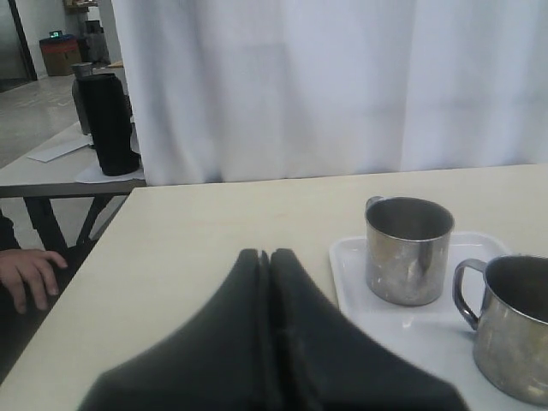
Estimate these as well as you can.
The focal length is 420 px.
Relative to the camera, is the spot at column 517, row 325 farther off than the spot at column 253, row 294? yes
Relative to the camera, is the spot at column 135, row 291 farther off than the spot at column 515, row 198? no
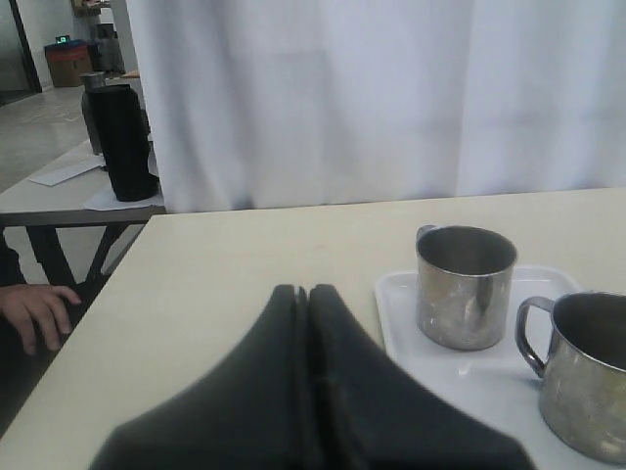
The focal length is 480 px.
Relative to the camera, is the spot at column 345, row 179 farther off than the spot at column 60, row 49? no
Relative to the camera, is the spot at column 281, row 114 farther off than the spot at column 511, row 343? yes
